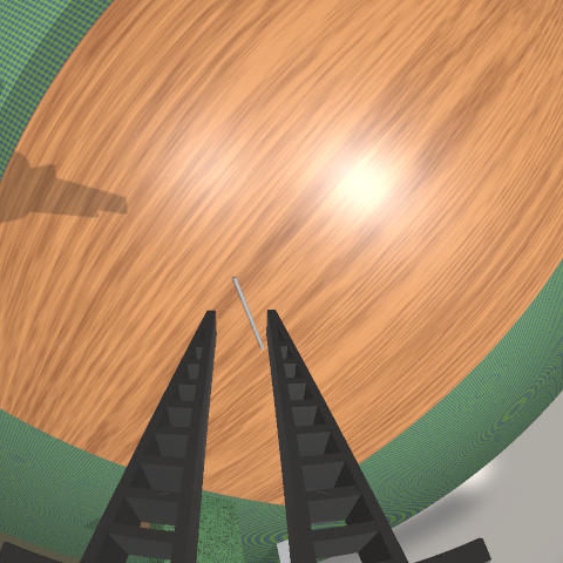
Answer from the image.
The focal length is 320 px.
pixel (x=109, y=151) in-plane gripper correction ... Left 3.5 in; up 2.6 in
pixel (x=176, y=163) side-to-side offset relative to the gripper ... Left 1.7 in
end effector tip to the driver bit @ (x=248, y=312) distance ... 5.5 in
